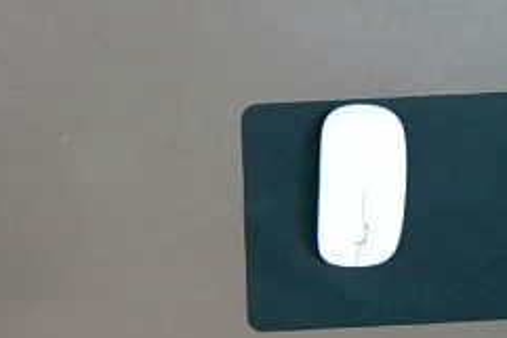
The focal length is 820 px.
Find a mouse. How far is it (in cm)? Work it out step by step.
Pixel: (362, 148)
Edge pixels: (358, 268), (366, 106)
Size in pixels = sqrt((366 - 358)^2 + (268 - 106)^2) = 162 px
True size ≈ 11.2 cm
Depth = focal length * true size / size in pixels = 820 * 11.2 / 162 = 56.7 cm
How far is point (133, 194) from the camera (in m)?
0.567
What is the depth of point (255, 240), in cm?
57.2
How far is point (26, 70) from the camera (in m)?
0.555
